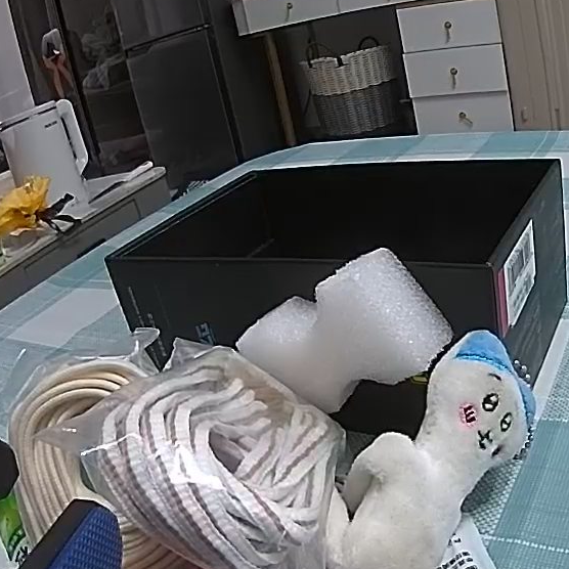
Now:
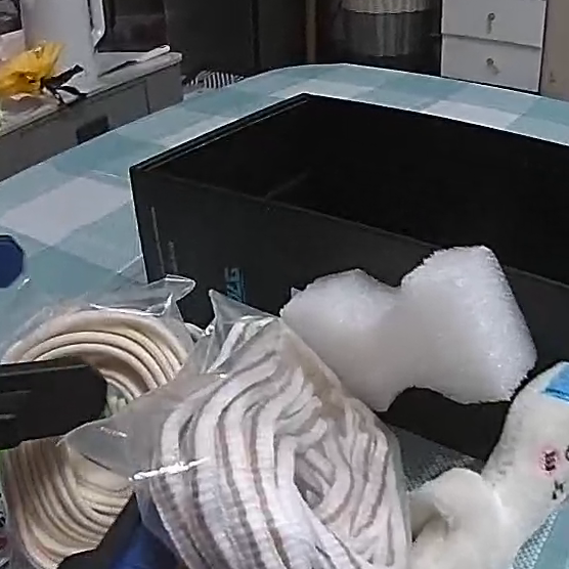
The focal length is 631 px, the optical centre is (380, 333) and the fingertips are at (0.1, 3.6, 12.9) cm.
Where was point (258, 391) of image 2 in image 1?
[189, 391]
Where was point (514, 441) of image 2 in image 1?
[434, 404]
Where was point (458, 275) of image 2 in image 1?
[356, 273]
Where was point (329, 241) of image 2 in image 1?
[270, 279]
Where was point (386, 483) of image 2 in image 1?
[311, 453]
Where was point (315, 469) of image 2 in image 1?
[237, 442]
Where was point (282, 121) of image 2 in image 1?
[236, 198]
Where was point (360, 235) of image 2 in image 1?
[293, 268]
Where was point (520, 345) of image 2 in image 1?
[431, 324]
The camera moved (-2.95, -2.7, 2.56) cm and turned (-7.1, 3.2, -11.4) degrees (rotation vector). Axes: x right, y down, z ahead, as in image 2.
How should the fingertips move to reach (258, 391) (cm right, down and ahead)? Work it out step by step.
Same point in image 1: (189, 391)
Lens distortion: small
With the camera's turn undone = (189, 391) rotated by (7.1, -3.2, 11.4) degrees = (150, 270)
Shift in y = 270 - 391 = -121 px
Pixels from centre = 270 - 333 = -63 px
Depth = (focal length · move down - pixels from centre · move ahead) / shift = (631 · (-2.7) - (-63) · 2.56) / (-121) = (-1703.7 - (-161.28)) / (-121) = -1542.42 / (-121) = 12.7 cm
Right of the camera = (x - centre x) · depth / focal length = (258 - 380) · 12.7 / 631 = -2.5 cm
Down from the camera = (y - centre y) · depth / focal length = (391 - 333) · 12.7 / 631 = 1.2 cm
From the fingertips = (right, down, depth) - fingertips = (-2.5, 1.2, 12.7) - (0.1, 3.6, 12.9) = (-2.6, -2.4, -0.2) cm
Would the fingertips close on that exact spot? no
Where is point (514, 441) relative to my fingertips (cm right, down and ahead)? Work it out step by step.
Same point in image 1: (434, 404)
Lens distortion: small
With the camera's turn undone = (434, 404) rotated by (7.1, -3.2, 11.4) degrees = (391, 332)
Shift in x = 391 - 514 = -123 px
Pixels from centre = 391 - 380 = 11 px
Depth = (focal length · move right - pixels from centre · move ahead) / shift = (631 · (-2.95) - 11 · 2.56) / (-123) = (-1861.45 - 28.16) / (-123) = -1889.61 / (-123) = 15.4 cm
Right of the camera = (x - centre x) · depth / focal length = (514 - 380) · 15.4 / 631 = 3.3 cm
Down from the camera = (y - centre y) · depth / focal length = (441 - 333) · 15.4 / 631 = 2.6 cm
From the fingertips = (right, down, depth) - fingertips = (3.3, 2.6, 15.4) - (0.1, 3.6, 12.9) = (3.2, -1.0, 2.5) cm
Would the fingertips close on that exact spot? no
